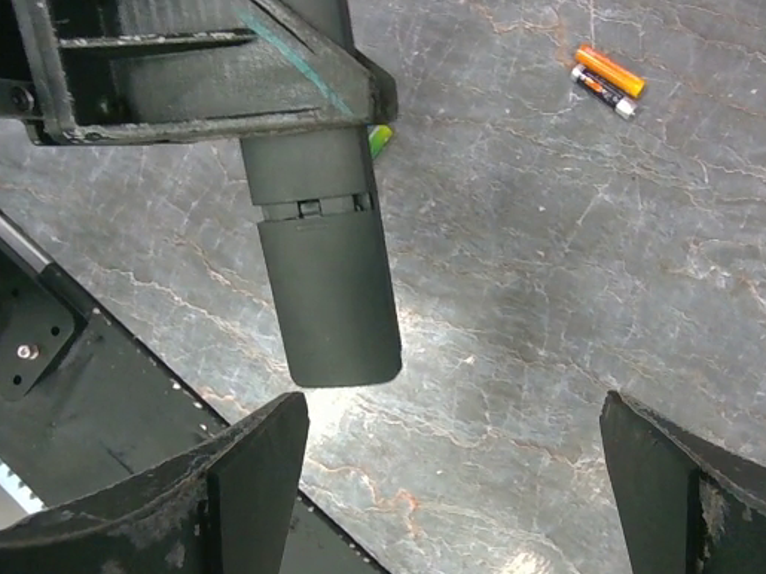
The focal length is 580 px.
In the left-right direction, the orange battery at (597, 61) is displaced from the claw by 8.3 cm to the right.
In the left-right direction, the green battery at (381, 139) is displaced from the claw by 4.2 cm to the left.
Depth-wise, along the approach, the green battery at (381, 139) lies in front of the fingers by 22.9 cm.
Counting only the direction the gripper points, the orange battery at (597, 61) is ahead of the jaw tips by 24.6 cm.
